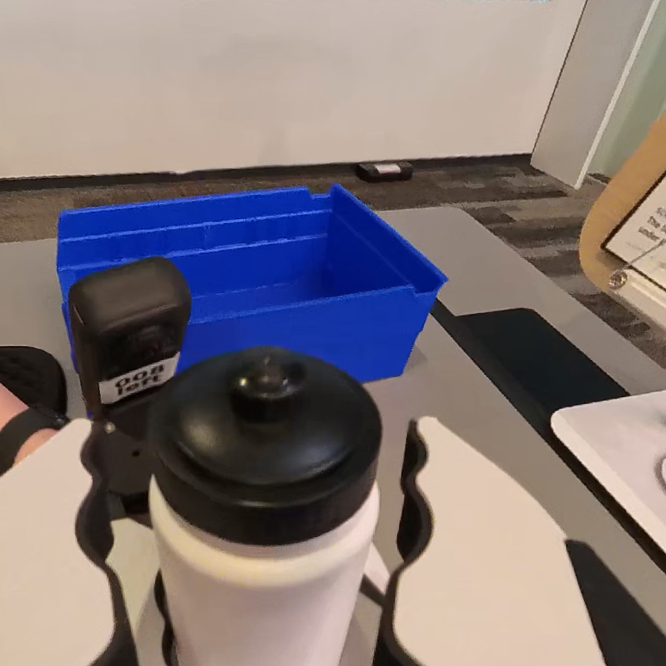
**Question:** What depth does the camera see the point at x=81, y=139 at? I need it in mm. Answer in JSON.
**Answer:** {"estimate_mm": 2672}

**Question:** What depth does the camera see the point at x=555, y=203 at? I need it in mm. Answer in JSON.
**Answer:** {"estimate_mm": 3232}

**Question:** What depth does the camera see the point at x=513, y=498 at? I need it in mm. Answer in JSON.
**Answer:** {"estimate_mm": 101}

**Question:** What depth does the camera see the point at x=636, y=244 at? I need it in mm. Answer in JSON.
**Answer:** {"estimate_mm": 431}

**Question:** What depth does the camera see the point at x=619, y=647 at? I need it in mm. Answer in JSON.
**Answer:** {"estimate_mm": 71}

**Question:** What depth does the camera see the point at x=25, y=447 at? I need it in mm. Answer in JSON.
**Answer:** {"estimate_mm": 313}

